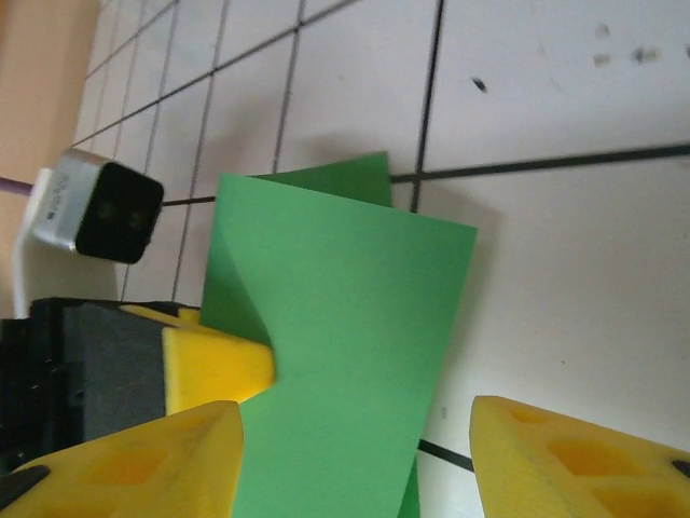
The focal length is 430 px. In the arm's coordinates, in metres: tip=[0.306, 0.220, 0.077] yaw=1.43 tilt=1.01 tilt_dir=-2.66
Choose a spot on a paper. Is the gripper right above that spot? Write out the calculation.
Paper: at (345, 356)
Going straight down, the gripper lands at: (488, 410)
Error right in the image ≈ -0.037 m
Error up in the image ≈ 0.018 m
Image right, in the arm's axes = (cos(yaw), sin(yaw)) = (cos(1.43), sin(1.43)) = (0.140, 0.990)
Image up, in the arm's axes = (-sin(yaw), cos(yaw)) = (-0.990, 0.140)
Move = error right × image right + error up × image up = -0.037 × (0.140, 0.990) + 0.018 × (-0.990, 0.140) = (-0.023, -0.034) m
Goal = tip + move = (0.306, 0.220) + (-0.023, -0.034) = (0.283, 0.186) m
Distance to move = √((-0.023)² + (-0.034)²) = 0.041 m
Lined up (within 0.02 m)? 0.041 ≥ 0.02, so no
